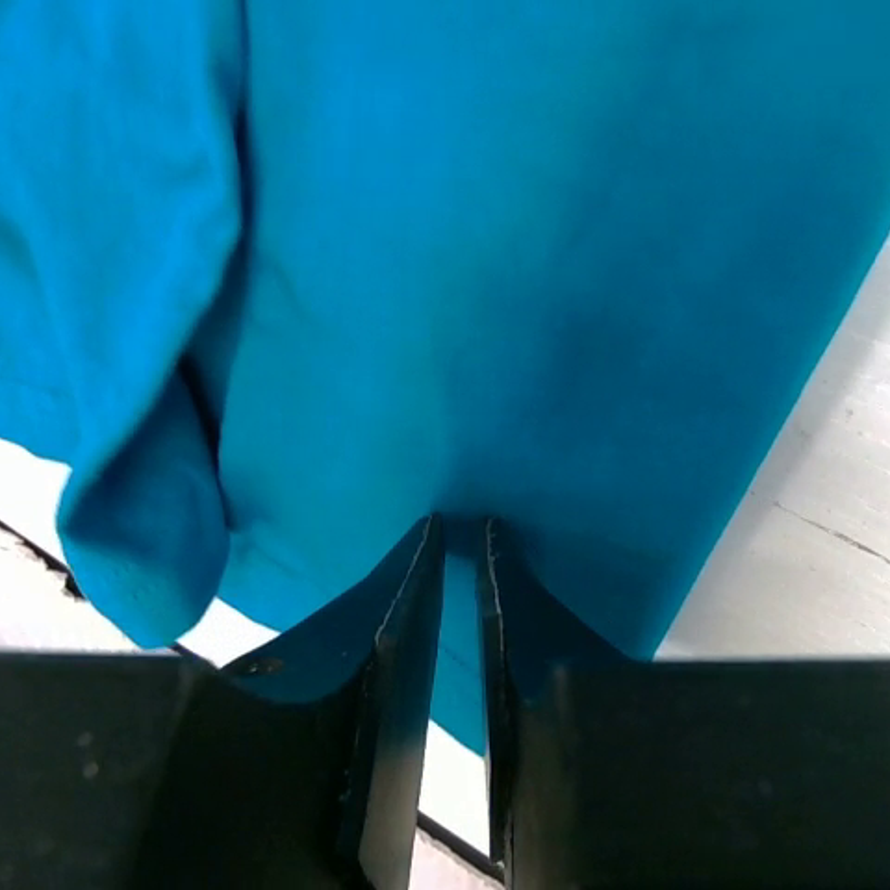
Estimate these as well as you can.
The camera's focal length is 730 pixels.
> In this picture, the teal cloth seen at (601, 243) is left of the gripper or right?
right
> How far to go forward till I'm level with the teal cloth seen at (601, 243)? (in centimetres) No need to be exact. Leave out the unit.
1
